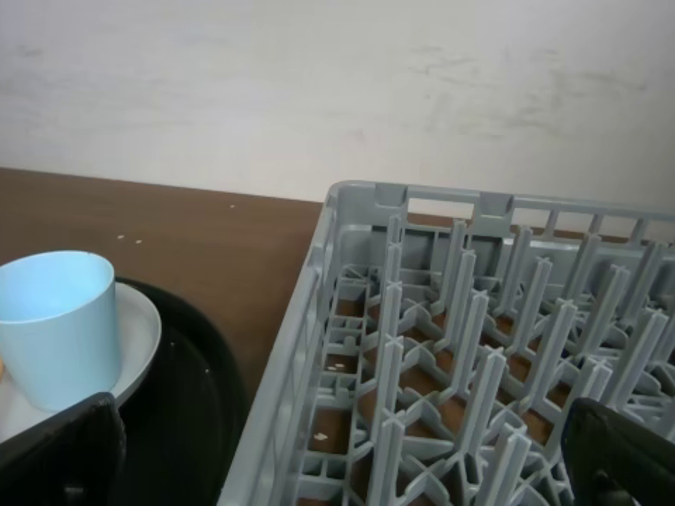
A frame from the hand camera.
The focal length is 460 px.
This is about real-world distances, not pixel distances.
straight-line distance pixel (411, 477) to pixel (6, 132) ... 0.747 meters
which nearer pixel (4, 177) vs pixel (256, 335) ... Pixel (256, 335)
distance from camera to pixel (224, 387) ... 0.322 meters
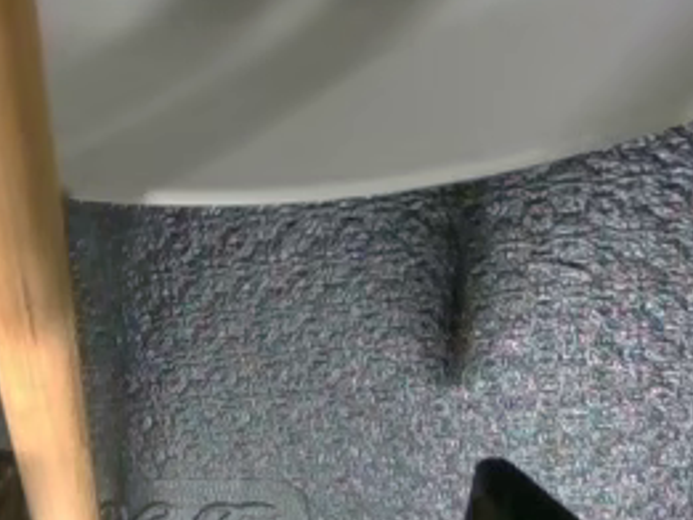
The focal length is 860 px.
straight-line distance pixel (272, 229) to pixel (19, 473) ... 0.037 meters
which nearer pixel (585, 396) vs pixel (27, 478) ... Pixel (27, 478)
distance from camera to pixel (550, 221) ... 0.095 meters
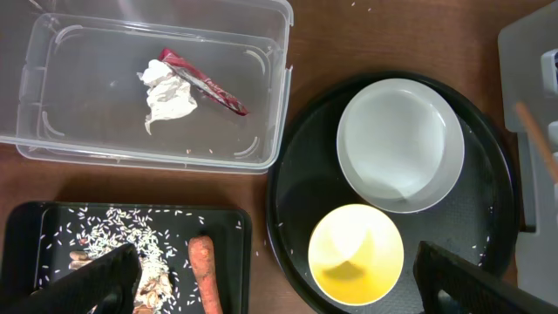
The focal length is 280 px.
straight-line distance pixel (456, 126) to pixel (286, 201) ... 0.264 meters
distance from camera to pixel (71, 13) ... 0.367 meters
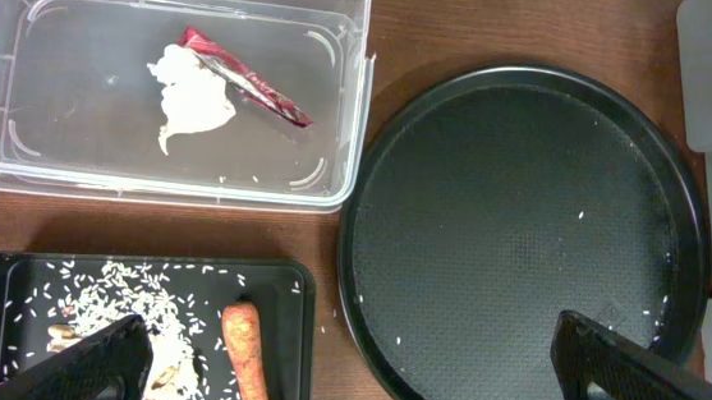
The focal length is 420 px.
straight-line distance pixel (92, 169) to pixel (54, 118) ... 0.057 meters
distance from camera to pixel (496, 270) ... 0.399 meters
